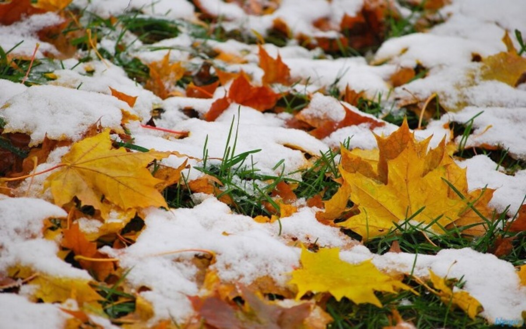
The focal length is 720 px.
How far away does the decaying leaf located at (x=408, y=187) sit from the point where this was shot? A rough figure will do. Don't use digits.
=> Seventy-seven centimetres.
How far away does the brown leaf located at (x=273, y=68) sit from the point where this was shot? A rough figure will do. Don't use digits.
=> One hundred four centimetres.
How far away does the spot at pixel (x=30, y=180) sit from the point where this was shot? A rough figure will do. Don't use digits.
=> Seventy-four centimetres.
